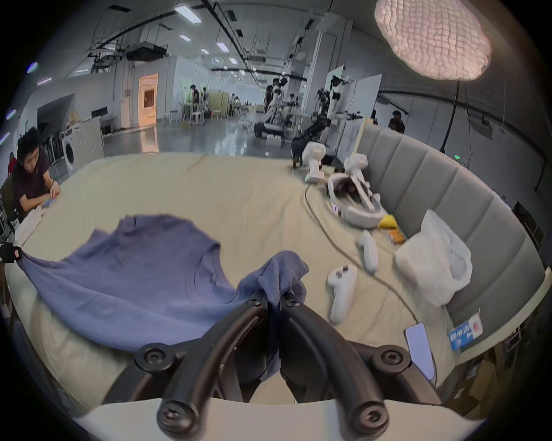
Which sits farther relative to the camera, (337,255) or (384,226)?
(384,226)

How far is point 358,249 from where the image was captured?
0.444 m

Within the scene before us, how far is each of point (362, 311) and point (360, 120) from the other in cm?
284.7

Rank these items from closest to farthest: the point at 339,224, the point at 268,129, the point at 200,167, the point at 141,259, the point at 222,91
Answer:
the point at 141,259, the point at 339,224, the point at 200,167, the point at 268,129, the point at 222,91

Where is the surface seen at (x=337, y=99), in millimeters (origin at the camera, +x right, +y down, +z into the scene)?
(875, -1724, 1788)

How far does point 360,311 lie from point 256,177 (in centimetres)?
61.7

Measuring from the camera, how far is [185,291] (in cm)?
25.8

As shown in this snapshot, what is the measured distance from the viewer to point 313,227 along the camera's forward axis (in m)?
0.491

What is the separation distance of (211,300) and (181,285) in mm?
66

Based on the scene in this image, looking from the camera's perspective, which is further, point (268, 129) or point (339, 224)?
point (268, 129)

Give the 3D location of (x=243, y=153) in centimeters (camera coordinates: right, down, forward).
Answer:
(-53.3, -110.9, 252.4)

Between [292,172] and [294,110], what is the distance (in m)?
3.367

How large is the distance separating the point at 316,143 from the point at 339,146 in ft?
9.074

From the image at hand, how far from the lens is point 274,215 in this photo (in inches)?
19.75

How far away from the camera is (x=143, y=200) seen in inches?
17.31

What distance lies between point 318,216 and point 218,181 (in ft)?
1.335

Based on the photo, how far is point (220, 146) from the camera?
2.728 meters

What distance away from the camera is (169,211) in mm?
427

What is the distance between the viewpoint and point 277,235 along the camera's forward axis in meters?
0.436

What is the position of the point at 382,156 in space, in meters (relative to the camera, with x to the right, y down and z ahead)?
(0.532, -0.319, 0.664)

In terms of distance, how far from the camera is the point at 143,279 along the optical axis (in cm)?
23.8

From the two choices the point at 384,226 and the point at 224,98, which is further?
the point at 224,98

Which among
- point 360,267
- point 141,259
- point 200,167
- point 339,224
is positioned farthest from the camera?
point 200,167
